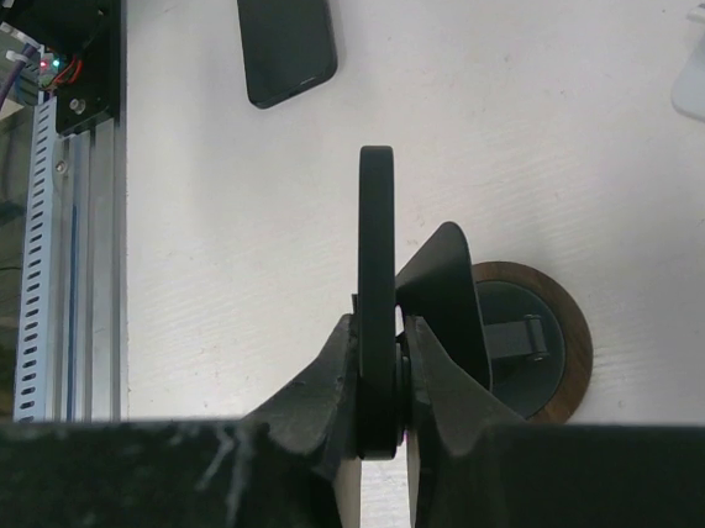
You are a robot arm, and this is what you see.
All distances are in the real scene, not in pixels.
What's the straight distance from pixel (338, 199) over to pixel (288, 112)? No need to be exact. 8 centimetres
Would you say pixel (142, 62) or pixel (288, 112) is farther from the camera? pixel (142, 62)
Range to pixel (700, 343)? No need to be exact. 23 centimetres
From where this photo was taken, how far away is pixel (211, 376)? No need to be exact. 35 centimetres
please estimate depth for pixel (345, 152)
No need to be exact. 34 centimetres
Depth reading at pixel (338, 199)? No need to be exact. 34 centimetres
